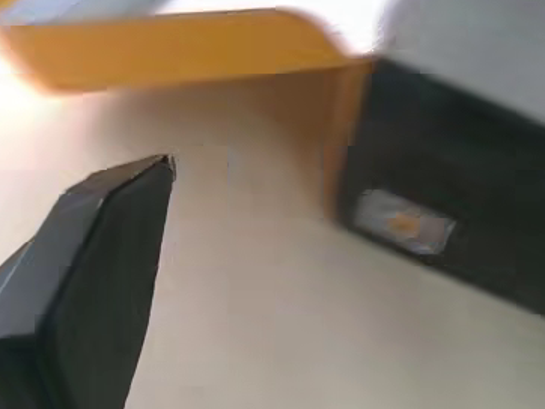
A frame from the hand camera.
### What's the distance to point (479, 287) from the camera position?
169mm.

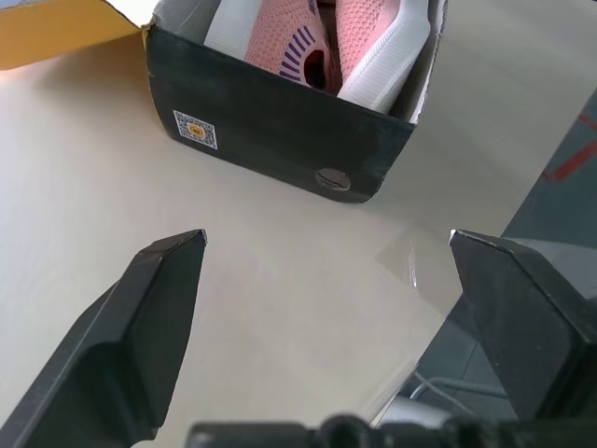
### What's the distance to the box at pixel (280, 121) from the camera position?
171mm.

